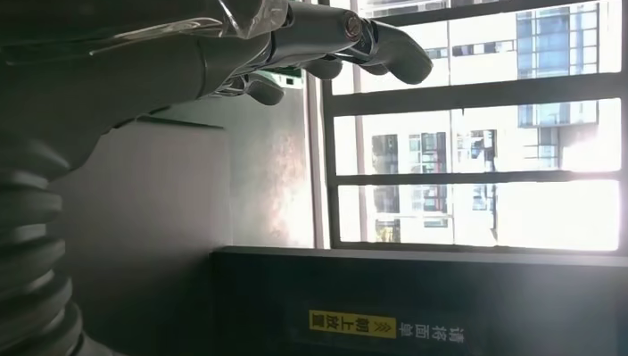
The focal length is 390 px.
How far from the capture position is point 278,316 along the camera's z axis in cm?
42.9

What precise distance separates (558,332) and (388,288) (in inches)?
6.03

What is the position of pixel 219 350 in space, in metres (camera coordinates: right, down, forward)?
(-0.109, 0.201, 0.455)

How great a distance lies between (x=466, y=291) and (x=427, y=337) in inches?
2.39

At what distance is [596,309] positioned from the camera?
1.039 feet

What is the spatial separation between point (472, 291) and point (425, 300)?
0.146 feet

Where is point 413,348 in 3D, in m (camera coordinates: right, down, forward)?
(0.098, 0.167, 0.375)

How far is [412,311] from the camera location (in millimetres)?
375

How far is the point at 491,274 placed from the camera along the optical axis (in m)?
0.347

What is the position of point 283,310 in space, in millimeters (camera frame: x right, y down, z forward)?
(-34, 146, 428)

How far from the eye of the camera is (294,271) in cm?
42.3

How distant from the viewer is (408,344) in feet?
1.237

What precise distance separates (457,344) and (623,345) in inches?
5.31

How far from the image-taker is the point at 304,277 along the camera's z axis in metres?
0.418

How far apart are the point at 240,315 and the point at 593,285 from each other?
354 mm

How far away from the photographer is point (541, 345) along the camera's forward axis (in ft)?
1.090

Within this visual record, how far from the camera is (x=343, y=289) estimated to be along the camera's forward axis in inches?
15.82

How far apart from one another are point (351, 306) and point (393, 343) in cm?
5.5
